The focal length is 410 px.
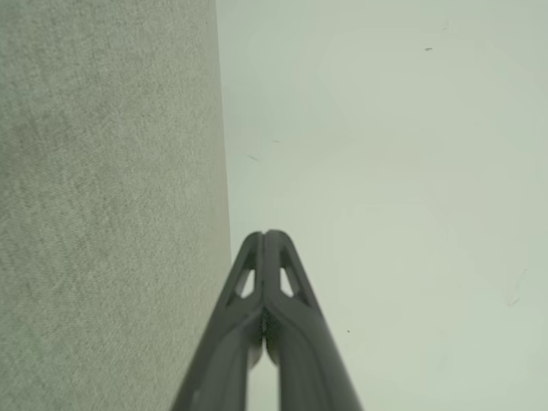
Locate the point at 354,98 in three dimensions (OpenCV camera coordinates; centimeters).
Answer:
(8.1, -10.9, 42.6)

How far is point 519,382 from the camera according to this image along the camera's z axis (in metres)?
0.500

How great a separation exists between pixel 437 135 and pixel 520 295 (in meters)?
0.215

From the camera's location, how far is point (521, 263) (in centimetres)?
45.7

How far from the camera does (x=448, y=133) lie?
422 mm

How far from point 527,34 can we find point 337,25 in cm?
17.7

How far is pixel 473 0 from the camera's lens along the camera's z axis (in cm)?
39.4

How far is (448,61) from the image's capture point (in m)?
0.408

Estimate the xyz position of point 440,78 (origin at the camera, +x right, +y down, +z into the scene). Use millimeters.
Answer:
(162, -124, 411)

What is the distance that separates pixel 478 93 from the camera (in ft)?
1.338

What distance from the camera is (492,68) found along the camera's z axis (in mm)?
403

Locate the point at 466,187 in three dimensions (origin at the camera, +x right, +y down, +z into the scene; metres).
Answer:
(0.201, -0.019, 0.436)

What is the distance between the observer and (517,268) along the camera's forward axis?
459 millimetres

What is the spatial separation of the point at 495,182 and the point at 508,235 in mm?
65

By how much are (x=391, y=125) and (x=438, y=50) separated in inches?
3.24

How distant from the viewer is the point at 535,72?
15.84 inches

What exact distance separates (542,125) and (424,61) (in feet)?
0.439
